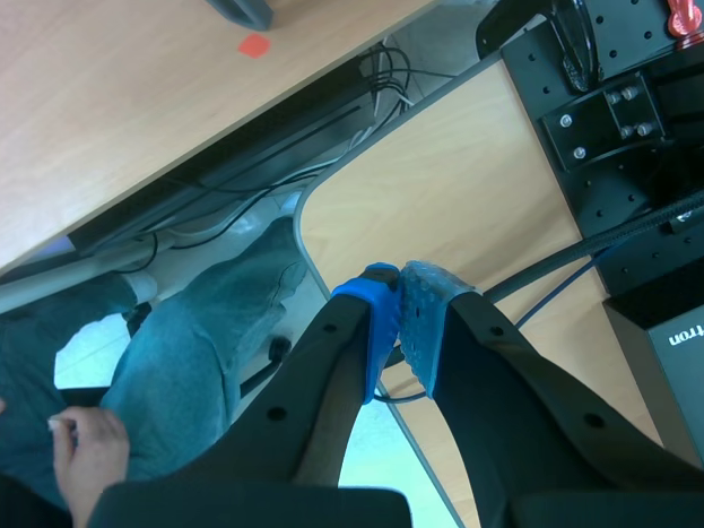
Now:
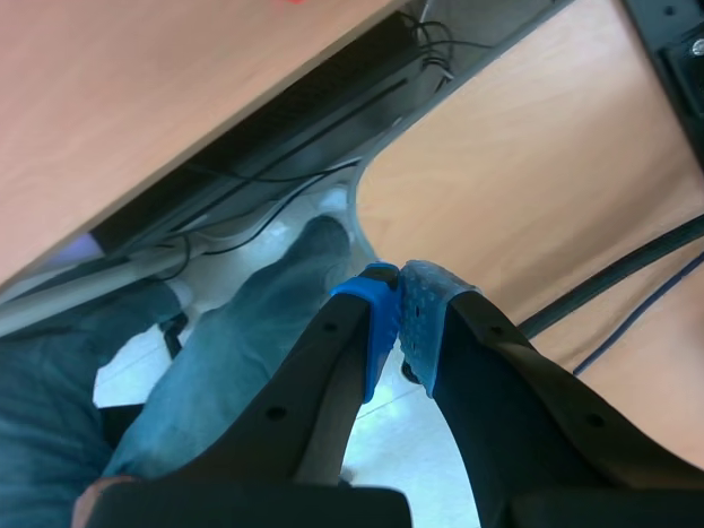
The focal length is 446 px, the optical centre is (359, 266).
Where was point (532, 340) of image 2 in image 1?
hidden
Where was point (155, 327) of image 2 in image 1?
[117, 316]
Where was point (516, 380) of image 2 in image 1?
on the gripper
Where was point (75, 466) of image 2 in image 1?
[39, 446]
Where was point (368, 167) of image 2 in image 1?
[311, 195]
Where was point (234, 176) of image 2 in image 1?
[200, 187]
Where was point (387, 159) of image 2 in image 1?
[326, 190]
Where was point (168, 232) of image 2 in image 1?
[138, 231]
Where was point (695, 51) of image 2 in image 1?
[562, 123]
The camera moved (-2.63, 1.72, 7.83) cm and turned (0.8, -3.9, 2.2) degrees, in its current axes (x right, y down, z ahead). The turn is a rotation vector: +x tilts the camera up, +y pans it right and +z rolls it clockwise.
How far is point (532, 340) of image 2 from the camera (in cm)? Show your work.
Match in image 1: hidden, so can't triangulate
Depth ≈ 36.6 cm
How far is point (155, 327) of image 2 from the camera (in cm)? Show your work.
Match in image 1: (117, 316)
Lens distortion: small
Corrected for the turn = (117, 316) rotated by (-0.8, 3.9, -2.2) degrees = (157, 329)
Disparity in x = 157 - 155 = 2 px, too small to triangulate
Depth ≈ 119.4 cm
